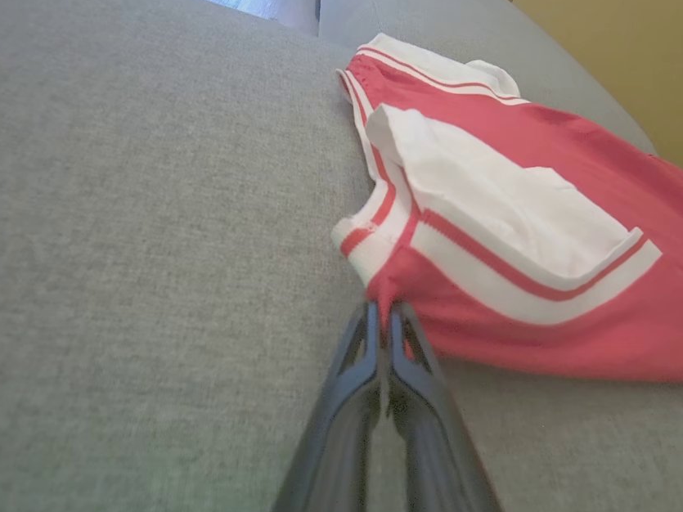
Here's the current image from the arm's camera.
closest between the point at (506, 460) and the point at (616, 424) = the point at (506, 460)
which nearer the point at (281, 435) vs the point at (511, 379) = the point at (281, 435)
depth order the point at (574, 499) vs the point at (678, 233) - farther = the point at (678, 233)
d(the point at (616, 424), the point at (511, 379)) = 4cm
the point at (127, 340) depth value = 10cm
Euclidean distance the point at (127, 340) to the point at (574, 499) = 13cm
